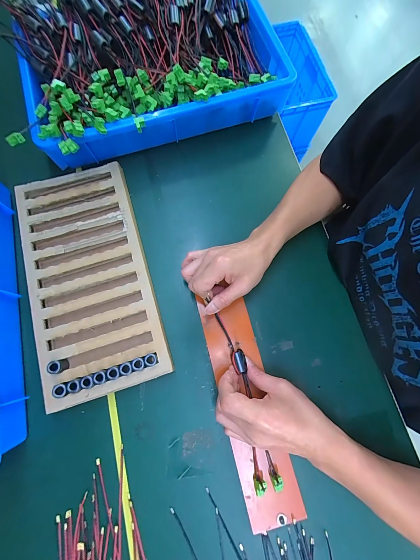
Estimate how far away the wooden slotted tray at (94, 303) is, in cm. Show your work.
Edge pixels: (55, 177), (110, 394)
Physical size ~ 35.3 cm
Apparent size = sqrt((110 - 55)**2 + (394 - 177)**2) = 224 px
Focal length ~ 240 px
Depth = focal length * physical size / apparent size = 240 * 35.3 / 224 = 37.8 cm
